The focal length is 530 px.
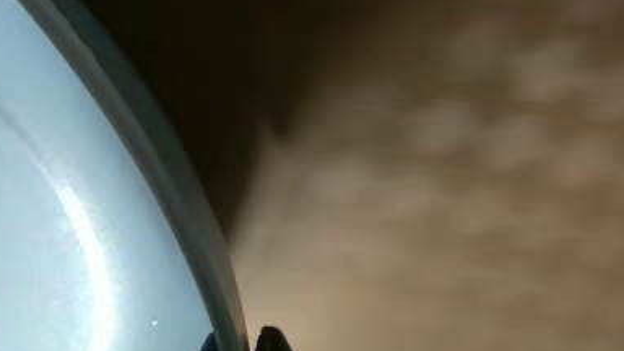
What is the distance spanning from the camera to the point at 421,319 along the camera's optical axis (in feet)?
0.493

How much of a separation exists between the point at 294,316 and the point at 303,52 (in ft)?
0.235

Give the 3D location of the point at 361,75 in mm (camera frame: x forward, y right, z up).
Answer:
(116, 10, 21)

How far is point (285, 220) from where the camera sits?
13.0cm

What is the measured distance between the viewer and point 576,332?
0.522 feet

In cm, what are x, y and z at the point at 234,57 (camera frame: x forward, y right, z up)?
(11.0, -1.6, 2.5)

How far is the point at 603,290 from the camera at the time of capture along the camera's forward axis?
15.3 cm

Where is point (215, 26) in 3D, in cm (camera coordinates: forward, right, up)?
(10.6, -2.0, 3.0)

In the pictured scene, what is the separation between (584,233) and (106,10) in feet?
0.414

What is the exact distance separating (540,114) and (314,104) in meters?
0.051

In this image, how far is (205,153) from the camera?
0.388 feet

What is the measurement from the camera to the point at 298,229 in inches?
5.18

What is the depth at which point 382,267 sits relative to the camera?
0.460 feet

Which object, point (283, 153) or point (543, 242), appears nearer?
point (283, 153)

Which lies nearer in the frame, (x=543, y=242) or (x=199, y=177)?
(x=199, y=177)

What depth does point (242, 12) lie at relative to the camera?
106 millimetres

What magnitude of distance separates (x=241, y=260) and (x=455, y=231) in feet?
0.177

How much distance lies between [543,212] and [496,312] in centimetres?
3.2

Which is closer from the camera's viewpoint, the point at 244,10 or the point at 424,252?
the point at 244,10

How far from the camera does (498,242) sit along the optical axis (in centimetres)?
14.1

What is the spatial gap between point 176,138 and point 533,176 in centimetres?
8.5
